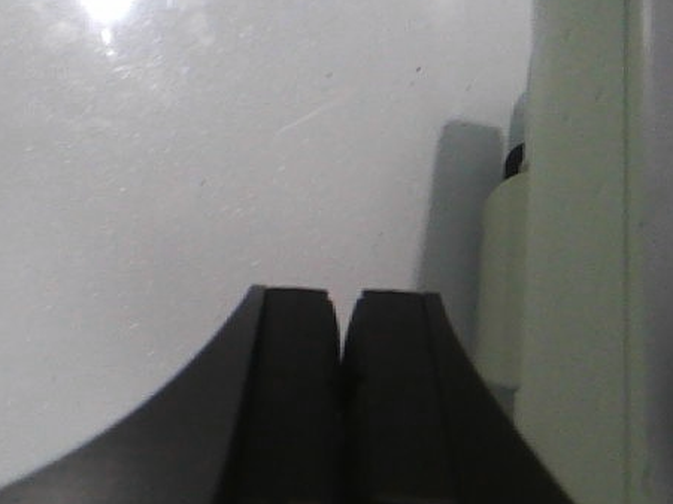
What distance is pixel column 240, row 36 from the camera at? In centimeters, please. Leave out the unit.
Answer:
31.0
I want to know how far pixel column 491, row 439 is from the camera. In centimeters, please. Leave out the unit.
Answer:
8.2
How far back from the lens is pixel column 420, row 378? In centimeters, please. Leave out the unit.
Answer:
9.3
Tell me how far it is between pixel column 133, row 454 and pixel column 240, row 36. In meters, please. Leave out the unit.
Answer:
0.261
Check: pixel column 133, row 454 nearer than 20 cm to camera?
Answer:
yes
